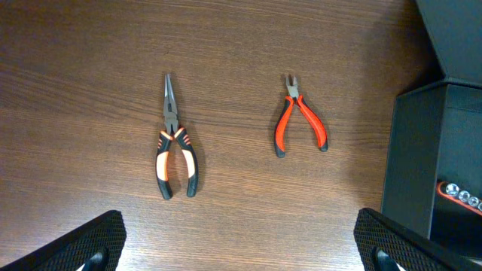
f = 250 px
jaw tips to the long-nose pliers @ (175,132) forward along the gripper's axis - 21.9 cm
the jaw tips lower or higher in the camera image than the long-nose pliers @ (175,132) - lower
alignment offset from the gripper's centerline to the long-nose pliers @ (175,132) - 8.7 cm to the left and 6.4 cm down
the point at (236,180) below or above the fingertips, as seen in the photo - above
